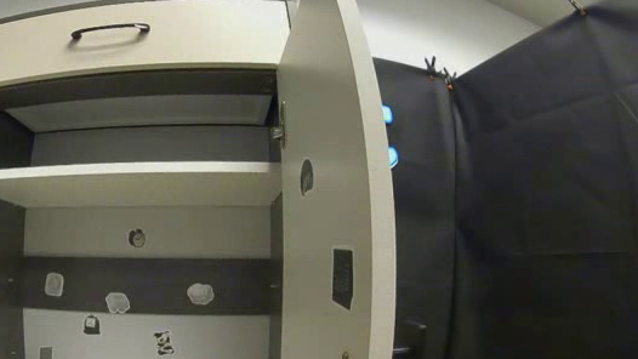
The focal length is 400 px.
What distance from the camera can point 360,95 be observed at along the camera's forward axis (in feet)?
0.782

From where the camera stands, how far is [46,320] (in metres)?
0.568

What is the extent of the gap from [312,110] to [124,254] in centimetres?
53.1

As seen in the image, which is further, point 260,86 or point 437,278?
point 437,278

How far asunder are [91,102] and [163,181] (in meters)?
0.221

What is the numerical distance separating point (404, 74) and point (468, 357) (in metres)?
1.029

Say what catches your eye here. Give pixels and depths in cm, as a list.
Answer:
- closed drawer [130,39]: 48.2 cm

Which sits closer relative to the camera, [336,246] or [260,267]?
[336,246]

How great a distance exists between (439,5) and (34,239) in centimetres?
201.4

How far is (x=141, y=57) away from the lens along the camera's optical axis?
47.6 cm

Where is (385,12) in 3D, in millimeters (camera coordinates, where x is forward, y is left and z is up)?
(1538, -333, 816)

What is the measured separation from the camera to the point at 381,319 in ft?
0.660

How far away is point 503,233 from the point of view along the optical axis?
3.271 feet

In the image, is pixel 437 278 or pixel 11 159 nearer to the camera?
pixel 11 159

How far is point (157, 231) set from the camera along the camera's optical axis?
2.281 ft

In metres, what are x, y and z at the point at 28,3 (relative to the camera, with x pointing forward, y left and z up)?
(1.106, 1.056, 0.905)

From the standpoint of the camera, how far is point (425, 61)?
4.565ft

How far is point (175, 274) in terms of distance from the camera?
2.237ft
